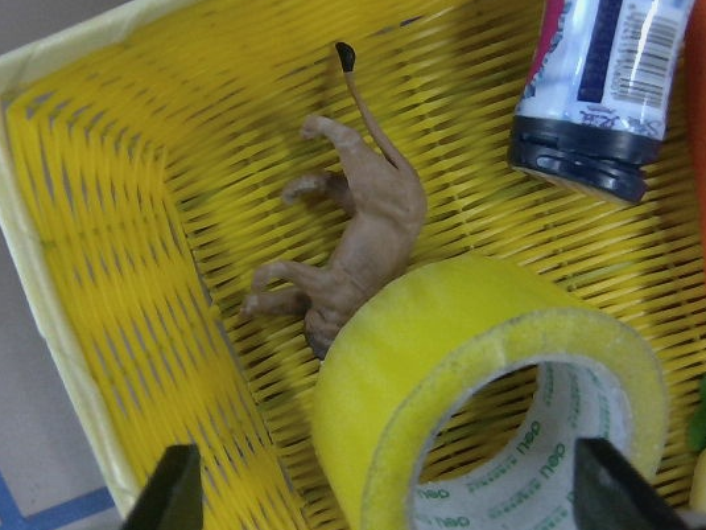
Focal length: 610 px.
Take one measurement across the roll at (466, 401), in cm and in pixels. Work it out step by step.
Real span ≈ 11.6 cm
Opposite edges: (314, 401), (667, 401)
Span in the image = 667 - 314 = 353 px
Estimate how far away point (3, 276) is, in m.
0.248
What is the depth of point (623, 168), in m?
0.196
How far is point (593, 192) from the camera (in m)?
0.207
